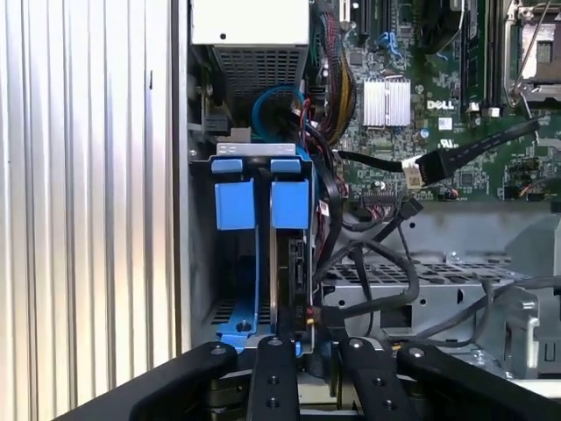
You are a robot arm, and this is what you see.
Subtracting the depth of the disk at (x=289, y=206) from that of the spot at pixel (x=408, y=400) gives -5 in.
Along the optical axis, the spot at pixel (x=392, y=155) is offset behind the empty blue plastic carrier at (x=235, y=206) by 5 in.
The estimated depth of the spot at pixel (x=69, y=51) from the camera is 13 in.
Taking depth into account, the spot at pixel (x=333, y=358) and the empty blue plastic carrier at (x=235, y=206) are 4 in apart.
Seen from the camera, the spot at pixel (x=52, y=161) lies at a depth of 14 in.
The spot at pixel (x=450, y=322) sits 10 in from the camera.
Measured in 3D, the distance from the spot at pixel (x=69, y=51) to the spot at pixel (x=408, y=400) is 16 in.
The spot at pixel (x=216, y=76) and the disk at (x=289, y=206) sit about 4 in from each other.
